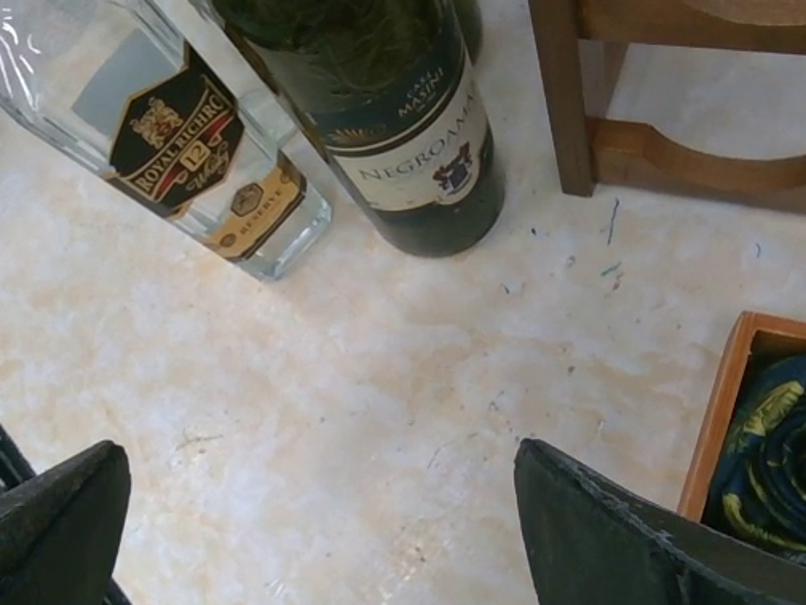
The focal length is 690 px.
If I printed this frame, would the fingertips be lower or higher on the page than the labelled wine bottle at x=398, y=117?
lower

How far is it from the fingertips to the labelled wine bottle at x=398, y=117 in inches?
6.1

